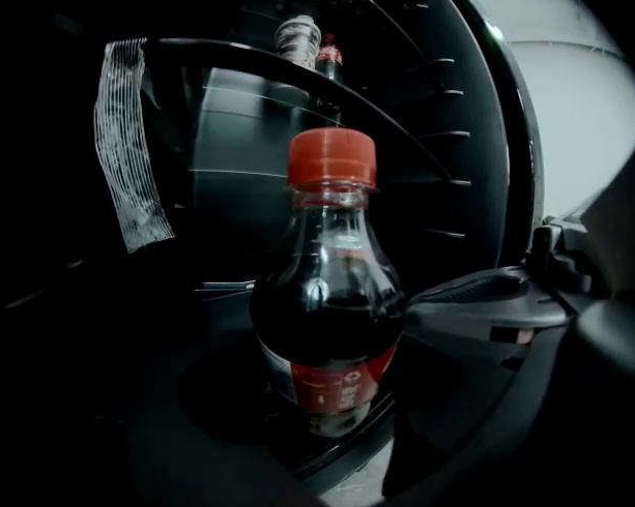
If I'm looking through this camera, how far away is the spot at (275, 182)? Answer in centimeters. 26.1 cm, roughly.
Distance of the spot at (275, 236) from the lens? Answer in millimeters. I'd estimate 287 mm.
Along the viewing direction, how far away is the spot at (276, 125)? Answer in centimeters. 23.0 cm from the camera.
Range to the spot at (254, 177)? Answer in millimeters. Maybe 239 mm.
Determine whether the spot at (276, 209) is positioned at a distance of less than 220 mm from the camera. No.
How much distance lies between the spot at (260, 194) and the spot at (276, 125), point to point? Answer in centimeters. Somewhere around 13.3 cm.
